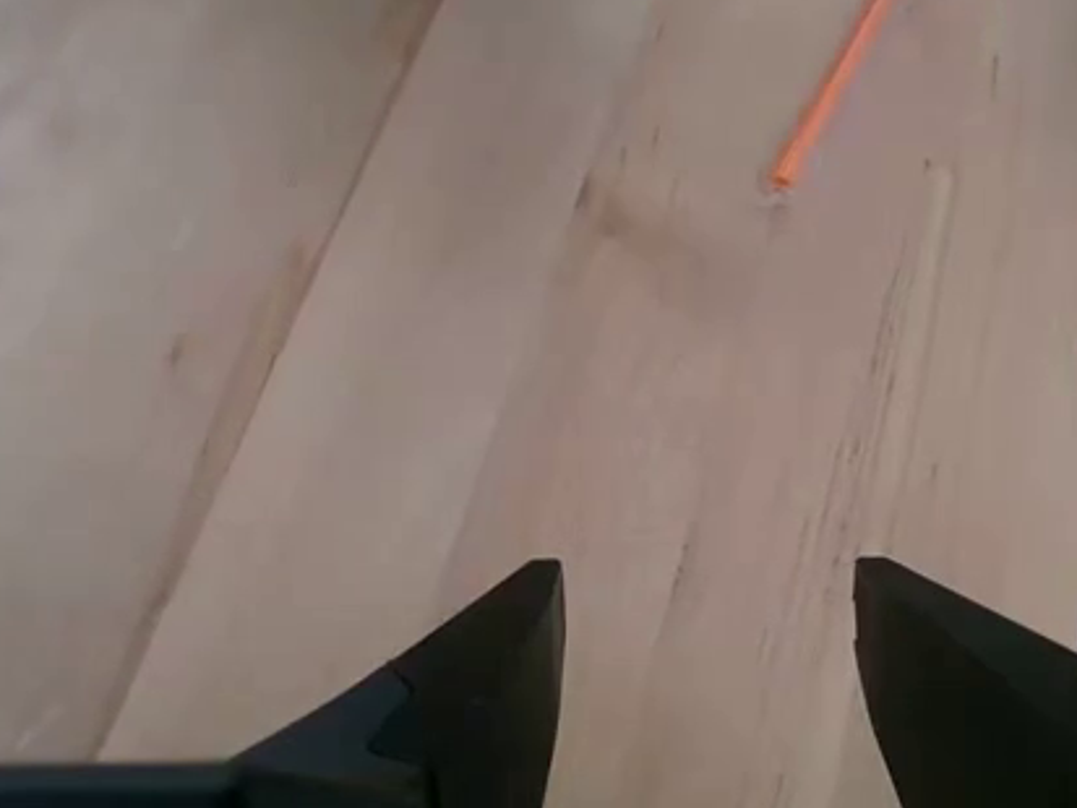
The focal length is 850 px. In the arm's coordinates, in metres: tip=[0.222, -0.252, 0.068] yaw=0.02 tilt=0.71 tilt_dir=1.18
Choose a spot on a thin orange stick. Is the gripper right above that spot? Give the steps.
Thin orange stick: at (843, 71)
Going straight down, the gripper lands at: (577, 643)
Gap right in the image ≈ 0.069 m
Gap up in the image ≈ 0.154 m
Image right, in the arm's axes = (cos(yaw), sin(yaw)) = (cos(0.02), sin(0.02)) = (1.000, 0.020)
Image up, in the arm's axes = (-sin(yaw), cos(yaw)) = (-0.020, 1.000)
Move = gap right · image right + gap up · image up = 0.069 · (1.000, 0.020) + 0.154 · (-0.020, 1.000) = (0.066, 0.155) m
Target = tip + move = (0.222, -0.252) + (0.066, 0.155) = (0.288, -0.097) m
Length of the move = √(0.066² + 0.155²) = 0.168 m
Lined up (within 0.02 m)? 0.168 ≥ 0.02, so no
